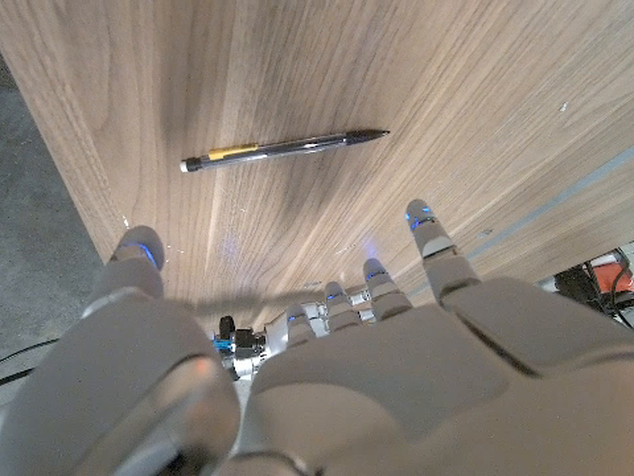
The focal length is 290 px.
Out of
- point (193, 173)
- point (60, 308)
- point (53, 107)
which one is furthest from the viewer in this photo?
point (60, 308)

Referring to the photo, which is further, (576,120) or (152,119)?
(576,120)

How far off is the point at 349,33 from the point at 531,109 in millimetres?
151

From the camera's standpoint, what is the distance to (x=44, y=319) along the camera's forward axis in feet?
2.147

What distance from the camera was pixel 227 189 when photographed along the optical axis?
0.233 meters

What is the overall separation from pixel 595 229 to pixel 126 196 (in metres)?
0.554

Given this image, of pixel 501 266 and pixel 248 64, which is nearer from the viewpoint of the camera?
pixel 248 64

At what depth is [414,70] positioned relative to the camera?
0.601 ft

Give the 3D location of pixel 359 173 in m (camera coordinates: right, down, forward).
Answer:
(0.034, -0.048, 0.248)

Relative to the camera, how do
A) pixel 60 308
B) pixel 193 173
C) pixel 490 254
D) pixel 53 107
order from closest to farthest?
pixel 53 107 < pixel 193 173 < pixel 490 254 < pixel 60 308

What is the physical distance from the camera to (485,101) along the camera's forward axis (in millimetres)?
214

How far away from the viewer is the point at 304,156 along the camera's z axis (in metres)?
0.221

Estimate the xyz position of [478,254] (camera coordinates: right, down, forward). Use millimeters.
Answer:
(224, 23, 440)

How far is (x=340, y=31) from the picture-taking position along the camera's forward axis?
0.156m

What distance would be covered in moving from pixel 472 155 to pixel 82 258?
921mm

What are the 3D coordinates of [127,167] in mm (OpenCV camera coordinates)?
(-135, -46, 196)

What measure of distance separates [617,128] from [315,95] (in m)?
0.251

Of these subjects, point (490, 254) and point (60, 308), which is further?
point (60, 308)

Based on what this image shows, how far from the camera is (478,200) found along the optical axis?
31.8 cm

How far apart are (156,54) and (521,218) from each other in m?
0.393

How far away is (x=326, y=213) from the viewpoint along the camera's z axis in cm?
28.8

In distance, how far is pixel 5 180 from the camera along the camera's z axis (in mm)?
742

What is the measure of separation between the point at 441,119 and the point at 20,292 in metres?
0.966
